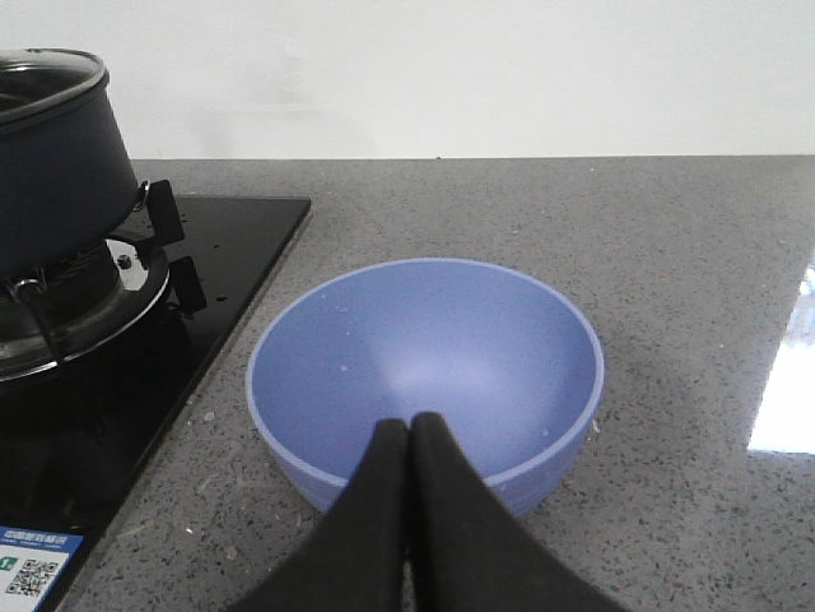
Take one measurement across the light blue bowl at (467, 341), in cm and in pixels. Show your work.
Real size ≈ 14.1 cm
Edges: (247, 380), (600, 389)
Size in pixels = √((600 - 247)² + (389 - 380)²) = 353 px
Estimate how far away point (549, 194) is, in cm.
54.3
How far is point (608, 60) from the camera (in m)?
0.561
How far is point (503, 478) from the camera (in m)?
0.208
